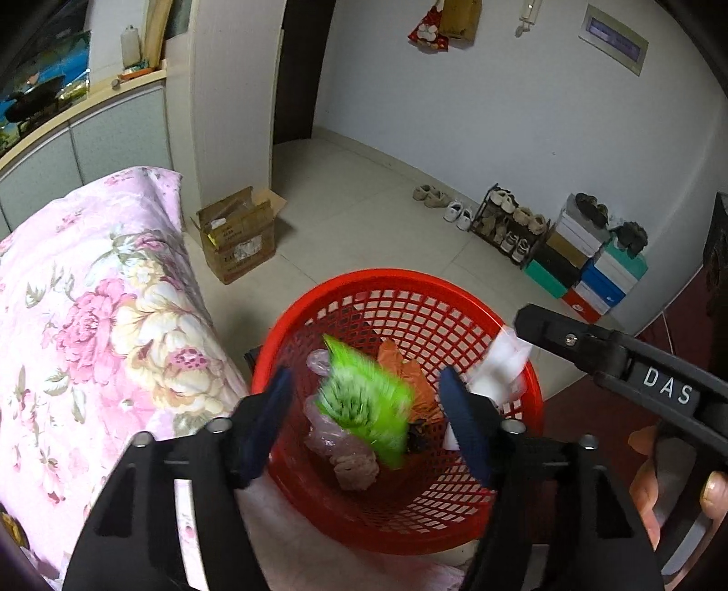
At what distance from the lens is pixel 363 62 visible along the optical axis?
1.438 meters

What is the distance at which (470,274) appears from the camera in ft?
4.280

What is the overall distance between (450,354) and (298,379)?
14.5cm

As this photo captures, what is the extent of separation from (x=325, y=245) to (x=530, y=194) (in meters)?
1.244

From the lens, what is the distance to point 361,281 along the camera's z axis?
0.711ft

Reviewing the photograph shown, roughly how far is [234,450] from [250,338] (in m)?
0.892

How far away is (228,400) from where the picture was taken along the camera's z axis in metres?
0.134

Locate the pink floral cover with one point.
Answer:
(91, 318)

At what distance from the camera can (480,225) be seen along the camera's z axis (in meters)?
1.505

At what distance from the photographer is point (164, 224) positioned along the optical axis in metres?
0.226

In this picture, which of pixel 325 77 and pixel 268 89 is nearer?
pixel 268 89

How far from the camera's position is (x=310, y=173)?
5.325ft

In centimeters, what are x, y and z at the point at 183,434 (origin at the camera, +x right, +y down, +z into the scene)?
(-8.8, 6.5, 10.5)

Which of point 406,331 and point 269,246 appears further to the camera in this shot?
point 269,246

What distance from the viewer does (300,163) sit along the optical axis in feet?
5.571

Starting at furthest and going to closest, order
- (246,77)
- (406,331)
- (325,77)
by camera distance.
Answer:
(325,77) > (246,77) > (406,331)

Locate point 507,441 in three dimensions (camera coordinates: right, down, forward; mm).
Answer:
(42, 41, 67)

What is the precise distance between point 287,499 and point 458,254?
1.423 metres
